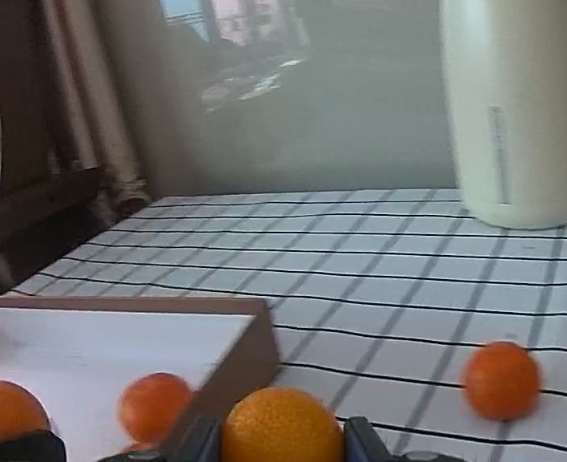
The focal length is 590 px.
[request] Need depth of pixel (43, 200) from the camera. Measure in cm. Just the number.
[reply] 71.3
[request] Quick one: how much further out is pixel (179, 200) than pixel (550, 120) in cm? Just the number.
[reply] 34.4
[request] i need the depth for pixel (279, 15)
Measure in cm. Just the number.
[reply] 65.7
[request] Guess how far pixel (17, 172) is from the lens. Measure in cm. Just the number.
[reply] 73.1
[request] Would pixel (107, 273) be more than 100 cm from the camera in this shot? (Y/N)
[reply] N
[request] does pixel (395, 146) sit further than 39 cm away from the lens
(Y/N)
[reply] Y
